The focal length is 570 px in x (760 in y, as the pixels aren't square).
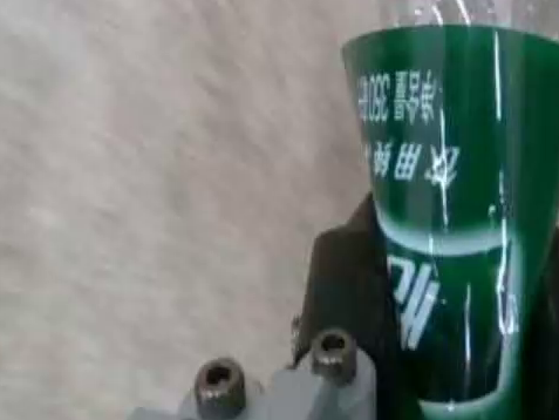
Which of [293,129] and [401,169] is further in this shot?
[293,129]

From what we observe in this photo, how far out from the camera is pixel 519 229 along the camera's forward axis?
3.67 inches

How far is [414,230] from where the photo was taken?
9.9 centimetres

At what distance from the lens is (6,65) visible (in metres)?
0.228

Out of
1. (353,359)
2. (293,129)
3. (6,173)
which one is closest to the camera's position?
(353,359)

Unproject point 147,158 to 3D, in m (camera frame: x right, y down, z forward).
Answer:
(-0.044, -0.013, 0.210)

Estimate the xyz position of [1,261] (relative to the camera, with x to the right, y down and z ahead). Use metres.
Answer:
(-0.098, 0.014, 0.229)

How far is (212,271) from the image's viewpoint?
20.3 cm

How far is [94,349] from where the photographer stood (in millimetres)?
217

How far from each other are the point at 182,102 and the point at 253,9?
0.034 meters

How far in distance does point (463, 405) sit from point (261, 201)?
110 mm

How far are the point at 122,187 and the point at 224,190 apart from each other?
3.8cm

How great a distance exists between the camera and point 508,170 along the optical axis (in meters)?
0.091

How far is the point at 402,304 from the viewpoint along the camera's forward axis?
102 mm

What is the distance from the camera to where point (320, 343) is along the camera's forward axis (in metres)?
0.092

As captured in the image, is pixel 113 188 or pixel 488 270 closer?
pixel 488 270

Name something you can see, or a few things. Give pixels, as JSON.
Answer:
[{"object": "clear bottle", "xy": [467, 195]}]

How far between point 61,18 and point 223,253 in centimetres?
8.7
